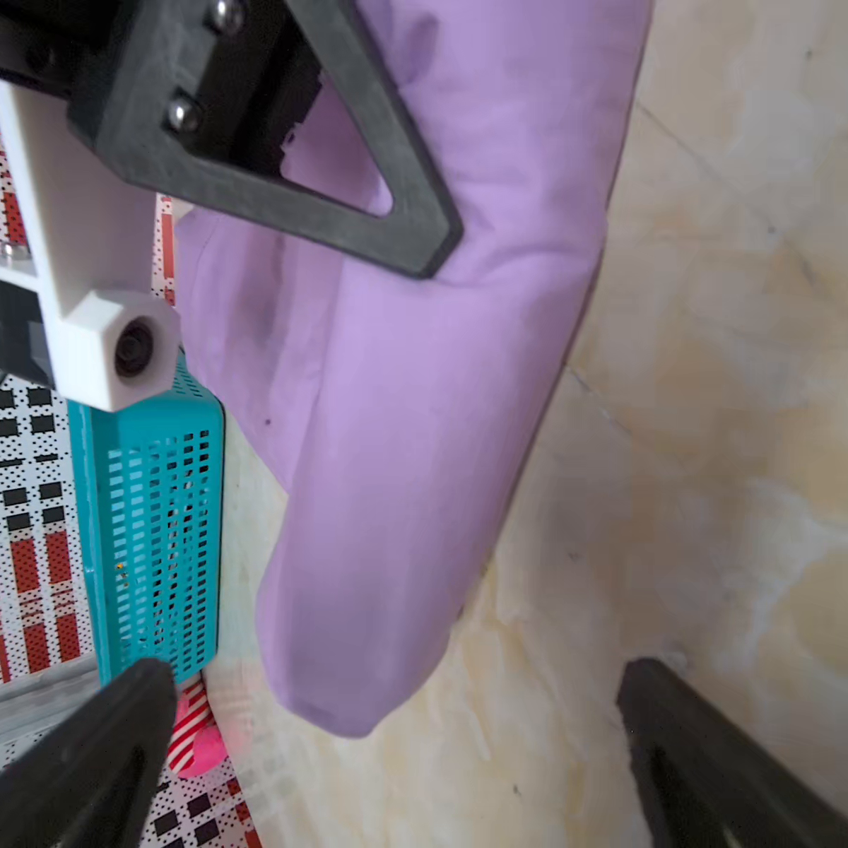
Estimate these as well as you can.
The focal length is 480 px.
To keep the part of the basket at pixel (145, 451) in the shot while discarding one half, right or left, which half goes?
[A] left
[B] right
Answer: [B] right
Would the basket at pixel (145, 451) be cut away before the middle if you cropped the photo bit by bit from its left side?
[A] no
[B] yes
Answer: [B] yes
